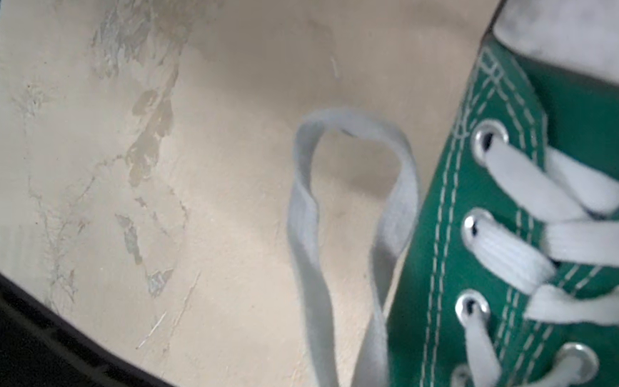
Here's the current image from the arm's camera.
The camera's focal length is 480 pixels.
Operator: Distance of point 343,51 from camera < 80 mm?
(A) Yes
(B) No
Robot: B
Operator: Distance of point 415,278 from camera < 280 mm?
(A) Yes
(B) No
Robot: A
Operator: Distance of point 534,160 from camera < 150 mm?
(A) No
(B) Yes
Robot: B
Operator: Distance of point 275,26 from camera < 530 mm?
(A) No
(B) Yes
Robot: B
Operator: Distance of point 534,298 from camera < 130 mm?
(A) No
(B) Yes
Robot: B
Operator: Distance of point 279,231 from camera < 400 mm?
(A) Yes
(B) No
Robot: A
